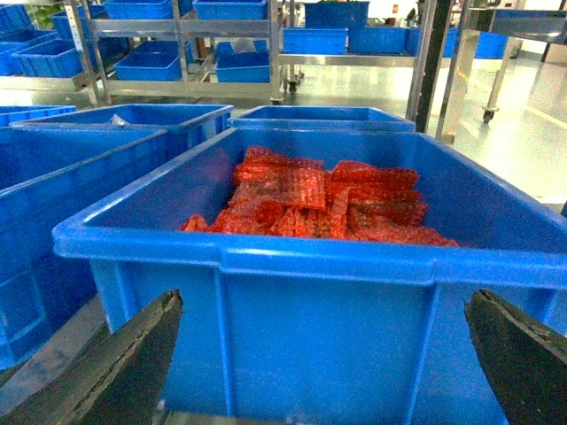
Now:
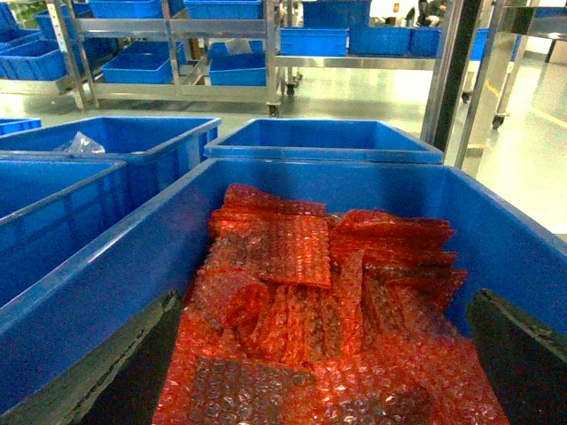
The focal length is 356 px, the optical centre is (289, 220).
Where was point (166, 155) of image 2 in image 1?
[194, 129]
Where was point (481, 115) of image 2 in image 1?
[453, 100]
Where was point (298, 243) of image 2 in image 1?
[301, 184]
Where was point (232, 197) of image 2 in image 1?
[250, 156]
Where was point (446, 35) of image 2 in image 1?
[423, 32]
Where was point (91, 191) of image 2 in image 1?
[146, 147]
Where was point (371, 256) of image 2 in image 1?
[356, 193]
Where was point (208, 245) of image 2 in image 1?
[233, 189]
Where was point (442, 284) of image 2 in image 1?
[409, 214]
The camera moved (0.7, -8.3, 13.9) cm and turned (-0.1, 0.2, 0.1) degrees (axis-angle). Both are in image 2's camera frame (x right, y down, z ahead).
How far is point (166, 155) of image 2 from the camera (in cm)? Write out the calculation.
In image 1: (194, 129)
Lens distortion: small
With the camera's turn undone = (194, 129) rotated by (0.1, -0.2, -0.1) degrees = (192, 128)
Parallax in y = 128 - 155 = -27 px
Pixels from centre = 128 - 220 = -92 px
Depth = (focal length × move down - pixels from centre × move ahead) / parallax = (356 × (-8.3) - (-92) × 13.9) / (-27) = (-2954.8 - (-1278.8)) / (-27) = -1676 / (-27) = 62.1 cm
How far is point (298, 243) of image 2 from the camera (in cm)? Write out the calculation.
In image 1: (301, 184)
Lens distortion: small
With the camera's turn undone = (301, 184) rotated by (0.1, -0.2, -0.1) degrees = (300, 183)
Parallax in y = 183 - 243 = -60 px
Pixels from centre = 183 - 220 = -37 px
Depth = (focal length × move down - pixels from centre × move ahead) / parallax = (356 × (-8.3) - (-37) × 13.9) / (-60) = (-2954.8 - (-514.3)) / (-60) = -2440.5 / (-60) = 40.7 cm
